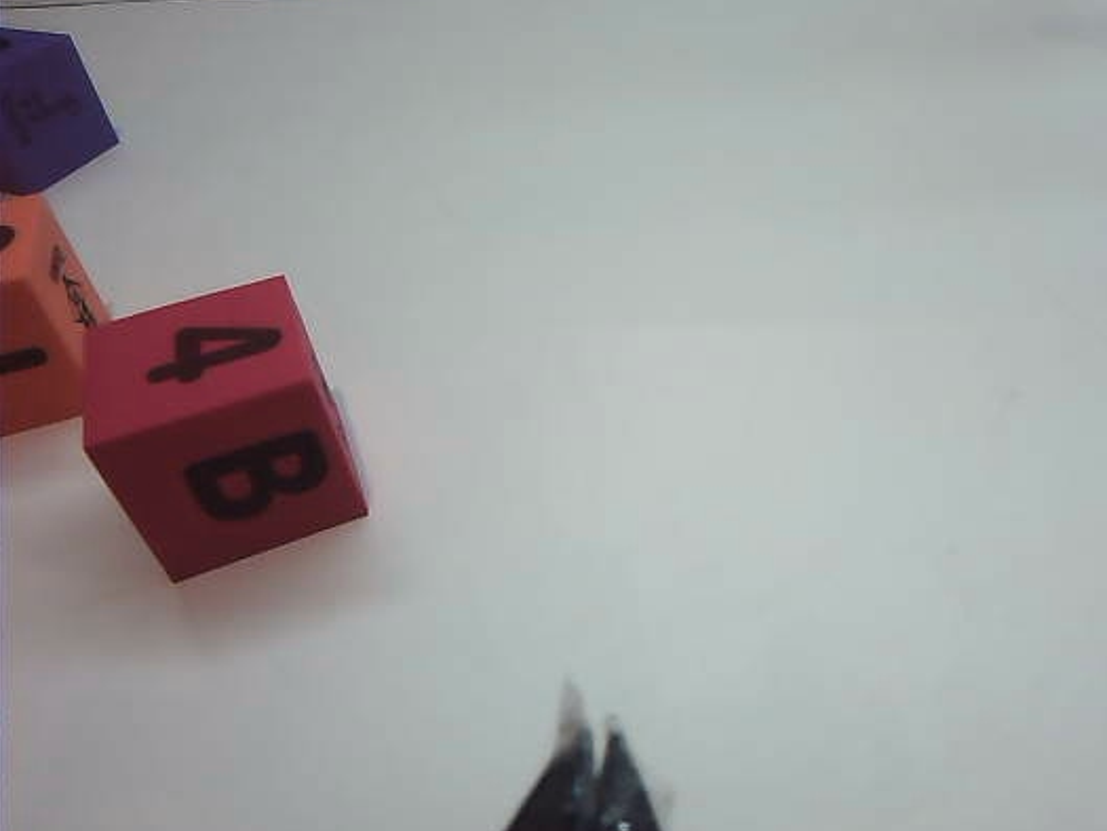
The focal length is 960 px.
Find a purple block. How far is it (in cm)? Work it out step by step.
Location: (51, 117)
Endpoints: (57, 34), (57, 180)
Size in pixels = 180 - 34 = 146 px
True size ~ 6.1 cm
Distance = focal length * true size / size in pixels = 960 * 6.1 / 146 = 40.1 cm
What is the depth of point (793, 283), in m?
0.335
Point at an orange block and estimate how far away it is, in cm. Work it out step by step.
Location: (47, 296)
Endpoints: (52, 216), (52, 420)
Size in pixels = 420 - 216 = 204 px
True size ~ 6.5 cm
Distance = focal length * true size / size in pixels = 960 * 6.5 / 204 = 30.6 cm
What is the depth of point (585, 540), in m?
0.253
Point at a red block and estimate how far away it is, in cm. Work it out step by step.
Location: (216, 439)
Endpoints: (168, 306), (254, 551)
Size in pixels = sqrt((254 - 168)**2 + (551 - 306)**2) = 260 px
True size ~ 6.8 cm
Distance = focal length * true size / size in pixels = 960 * 6.8 / 260 = 25.1 cm
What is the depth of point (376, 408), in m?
0.297
